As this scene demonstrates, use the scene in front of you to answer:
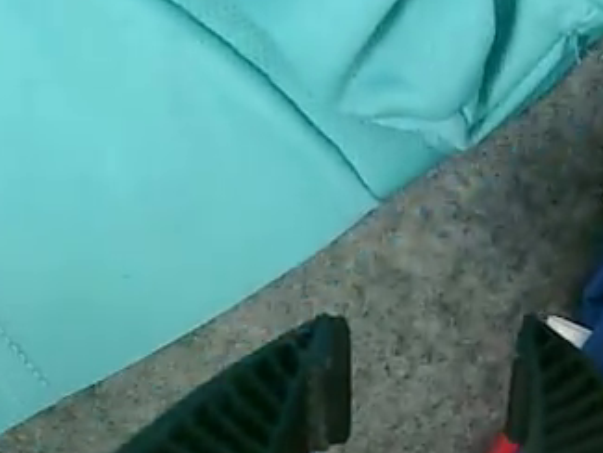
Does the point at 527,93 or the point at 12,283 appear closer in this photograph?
the point at 527,93

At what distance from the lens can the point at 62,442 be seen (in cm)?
20.3

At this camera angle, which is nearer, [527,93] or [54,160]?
[527,93]

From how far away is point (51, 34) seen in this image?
0.168m

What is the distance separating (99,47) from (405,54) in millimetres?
60

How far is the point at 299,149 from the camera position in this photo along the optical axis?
0.575 ft

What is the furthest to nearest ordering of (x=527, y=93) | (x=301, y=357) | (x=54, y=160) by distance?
(x=54, y=160), (x=527, y=93), (x=301, y=357)

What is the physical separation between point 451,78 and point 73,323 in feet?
0.325

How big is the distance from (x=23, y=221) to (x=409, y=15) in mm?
91

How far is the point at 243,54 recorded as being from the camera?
0.552 ft

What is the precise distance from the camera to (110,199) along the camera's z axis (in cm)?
18.0

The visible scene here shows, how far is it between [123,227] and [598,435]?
0.114 metres

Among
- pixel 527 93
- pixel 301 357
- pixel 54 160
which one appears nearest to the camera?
pixel 301 357

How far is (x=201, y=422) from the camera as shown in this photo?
0.345 feet

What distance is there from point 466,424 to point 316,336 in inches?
3.53

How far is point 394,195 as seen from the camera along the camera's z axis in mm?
178

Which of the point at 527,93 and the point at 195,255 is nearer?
the point at 527,93

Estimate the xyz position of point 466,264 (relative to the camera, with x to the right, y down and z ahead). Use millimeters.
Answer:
(37, 9, 184)

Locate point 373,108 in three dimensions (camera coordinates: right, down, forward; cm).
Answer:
(1.4, -2.3, 16.1)

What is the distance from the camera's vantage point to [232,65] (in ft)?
0.555

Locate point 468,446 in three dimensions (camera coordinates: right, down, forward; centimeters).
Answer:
(4.1, 5.4, 20.3)

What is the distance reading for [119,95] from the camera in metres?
0.172

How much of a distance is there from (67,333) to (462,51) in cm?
10.6
